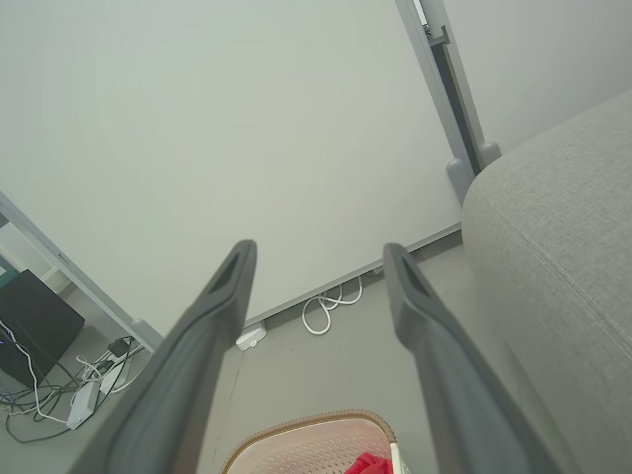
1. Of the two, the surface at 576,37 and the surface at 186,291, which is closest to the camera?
surface at 576,37
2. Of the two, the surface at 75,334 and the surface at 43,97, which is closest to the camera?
surface at 43,97
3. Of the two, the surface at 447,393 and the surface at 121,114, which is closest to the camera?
surface at 447,393
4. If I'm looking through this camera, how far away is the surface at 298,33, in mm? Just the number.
597
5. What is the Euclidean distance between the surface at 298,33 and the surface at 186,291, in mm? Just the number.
692
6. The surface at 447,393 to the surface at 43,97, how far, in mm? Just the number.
891
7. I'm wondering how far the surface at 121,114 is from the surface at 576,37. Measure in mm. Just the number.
931
